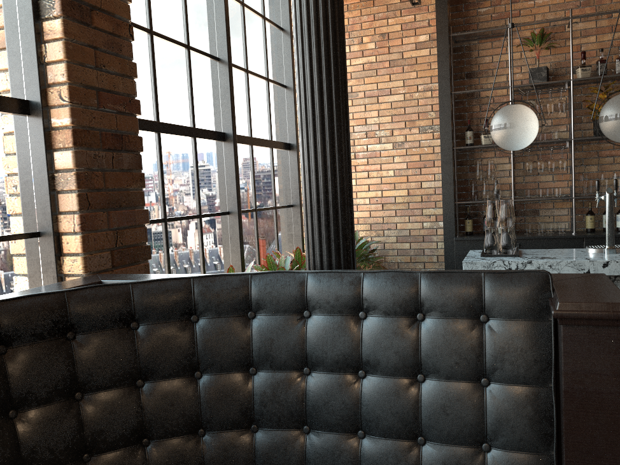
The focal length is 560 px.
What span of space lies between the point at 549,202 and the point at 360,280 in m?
4.89

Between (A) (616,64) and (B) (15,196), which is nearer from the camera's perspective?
(B) (15,196)

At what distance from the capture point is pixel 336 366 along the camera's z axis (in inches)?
66.7

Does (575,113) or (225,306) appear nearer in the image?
(225,306)

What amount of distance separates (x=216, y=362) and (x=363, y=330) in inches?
18.5

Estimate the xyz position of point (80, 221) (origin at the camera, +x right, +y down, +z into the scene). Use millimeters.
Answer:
(-972, -44, 2398)

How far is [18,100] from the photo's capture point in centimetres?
235

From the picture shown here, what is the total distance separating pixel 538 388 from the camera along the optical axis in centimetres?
150

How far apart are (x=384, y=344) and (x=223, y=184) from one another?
2.58 metres

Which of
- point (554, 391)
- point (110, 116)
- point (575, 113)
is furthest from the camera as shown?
point (575, 113)

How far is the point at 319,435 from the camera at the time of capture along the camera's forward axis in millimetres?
1691

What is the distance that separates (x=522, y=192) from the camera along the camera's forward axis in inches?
238

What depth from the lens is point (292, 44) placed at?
5.08 meters

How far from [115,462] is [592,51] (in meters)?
5.88

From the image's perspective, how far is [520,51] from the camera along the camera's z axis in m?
5.95

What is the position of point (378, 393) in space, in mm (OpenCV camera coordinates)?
(199, 468, 1638)

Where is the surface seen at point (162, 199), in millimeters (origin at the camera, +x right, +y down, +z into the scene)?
(-860, -194, 3290)

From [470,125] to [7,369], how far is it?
5545mm

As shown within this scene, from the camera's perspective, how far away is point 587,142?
5788 millimetres

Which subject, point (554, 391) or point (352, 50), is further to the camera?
point (352, 50)

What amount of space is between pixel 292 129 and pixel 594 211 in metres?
3.26

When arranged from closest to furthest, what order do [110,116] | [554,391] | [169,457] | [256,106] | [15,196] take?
[554,391] → [169,457] → [15,196] → [110,116] → [256,106]

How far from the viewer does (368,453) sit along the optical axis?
1.63 metres
